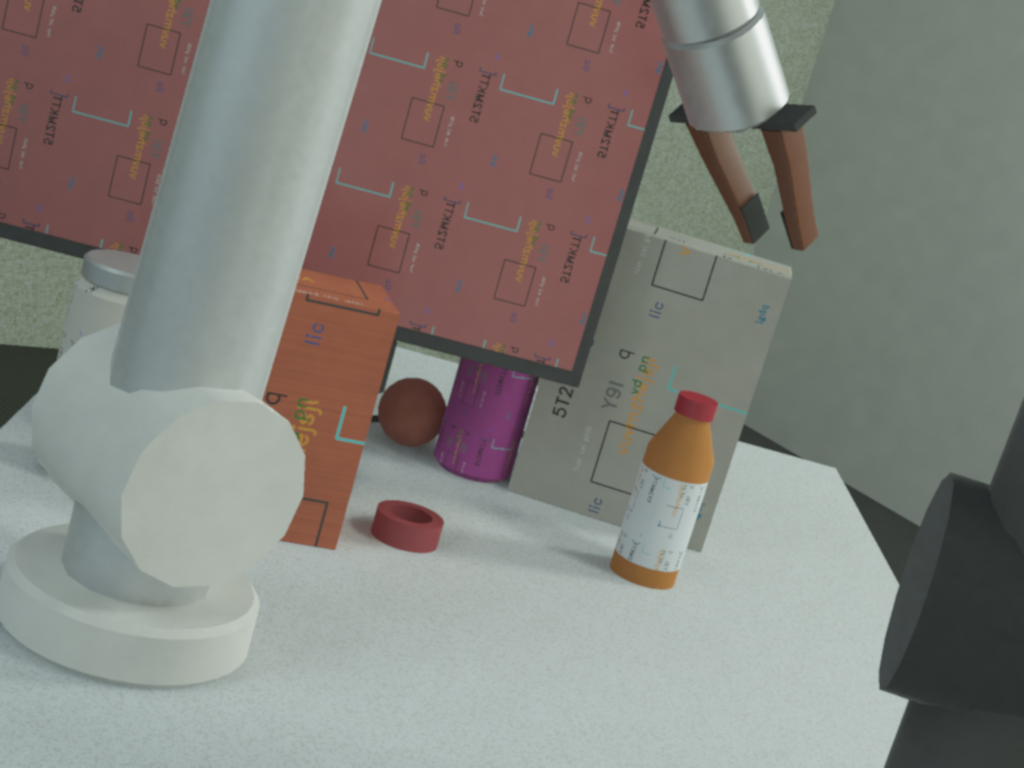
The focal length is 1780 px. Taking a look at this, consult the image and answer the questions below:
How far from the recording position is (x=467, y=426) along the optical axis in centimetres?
141.1

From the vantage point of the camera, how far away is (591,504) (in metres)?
1.418

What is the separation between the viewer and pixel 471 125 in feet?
4.258

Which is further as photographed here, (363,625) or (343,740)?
(363,625)

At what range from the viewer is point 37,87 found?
1274 millimetres

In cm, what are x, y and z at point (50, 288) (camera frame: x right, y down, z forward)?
(-101.6, -21.0, 391.3)

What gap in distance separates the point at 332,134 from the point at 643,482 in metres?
0.468

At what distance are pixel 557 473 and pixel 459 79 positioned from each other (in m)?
0.327

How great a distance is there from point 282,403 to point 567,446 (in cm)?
32.0

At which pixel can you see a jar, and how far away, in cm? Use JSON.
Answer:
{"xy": [484, 421], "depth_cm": 140.6}

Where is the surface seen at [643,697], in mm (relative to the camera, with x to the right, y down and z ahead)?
(82, 196, 1110)

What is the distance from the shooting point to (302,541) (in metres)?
1.192

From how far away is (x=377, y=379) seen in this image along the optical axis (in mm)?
1168

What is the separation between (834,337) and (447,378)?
3.281 meters

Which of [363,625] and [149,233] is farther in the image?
[363,625]

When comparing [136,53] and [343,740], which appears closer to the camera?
[343,740]

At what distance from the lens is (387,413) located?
144.0 centimetres

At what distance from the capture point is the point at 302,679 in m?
1.001
